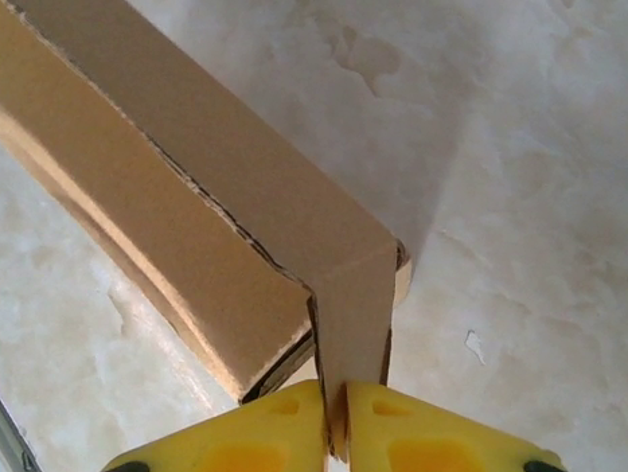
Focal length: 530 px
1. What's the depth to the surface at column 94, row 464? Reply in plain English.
The distance from the camera to the surface at column 94, row 464 is 28.4 cm.
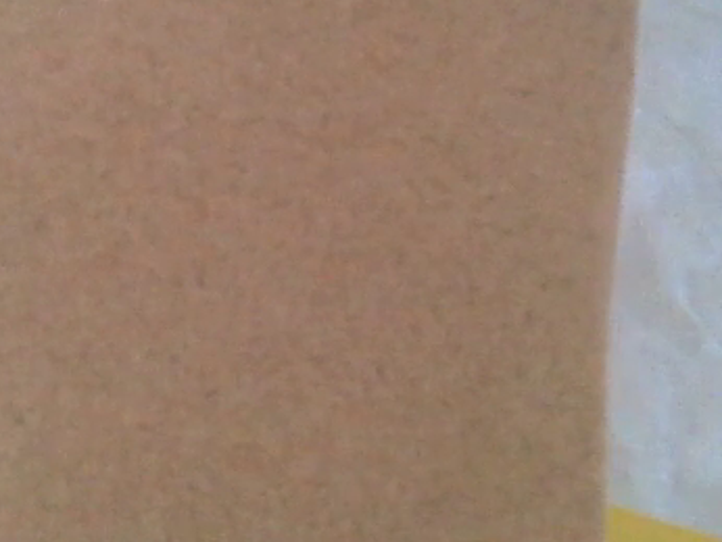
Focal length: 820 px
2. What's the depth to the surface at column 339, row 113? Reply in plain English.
The distance from the camera to the surface at column 339, row 113 is 4.7 cm.
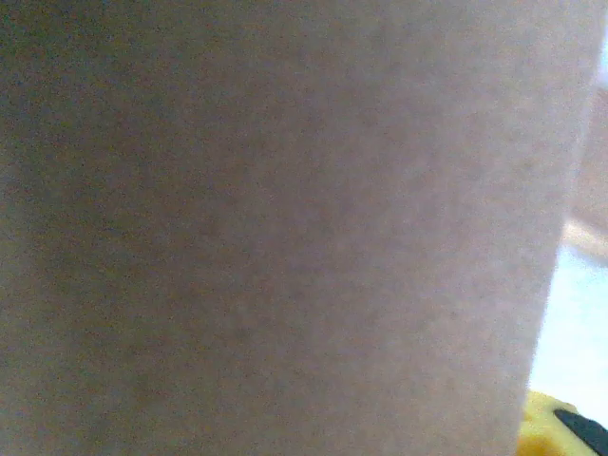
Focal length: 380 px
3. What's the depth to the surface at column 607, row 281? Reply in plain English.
The distance from the camera to the surface at column 607, row 281 is 40.1 cm.
